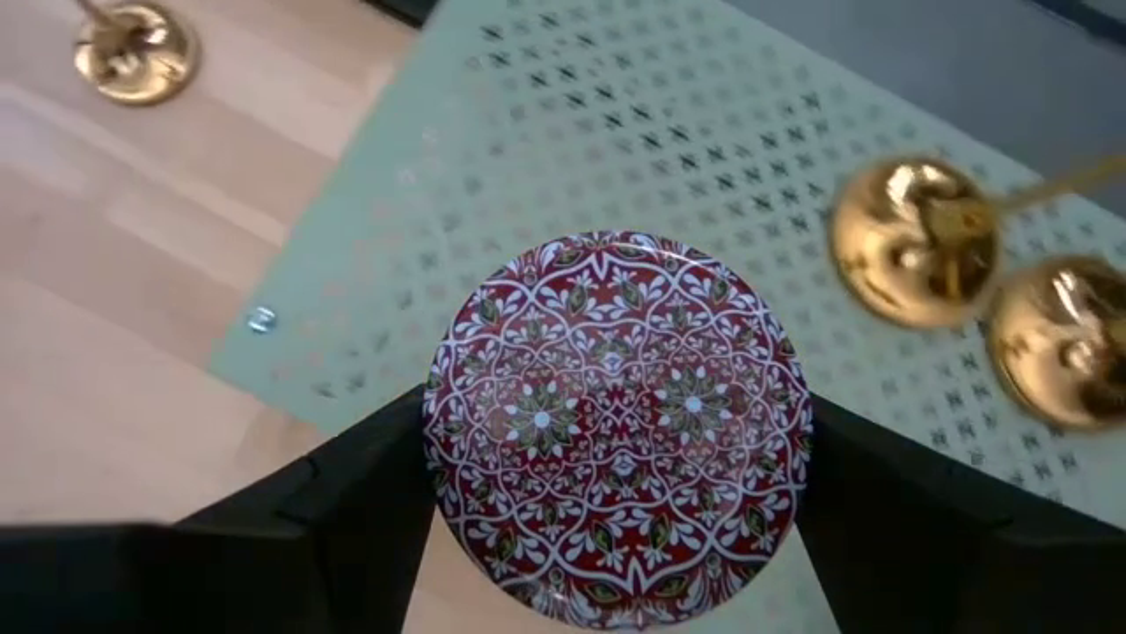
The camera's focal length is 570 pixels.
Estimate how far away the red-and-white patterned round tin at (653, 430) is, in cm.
8.8
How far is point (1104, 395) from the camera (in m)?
0.20
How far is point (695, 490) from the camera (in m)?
0.08
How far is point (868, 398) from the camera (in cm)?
20.6
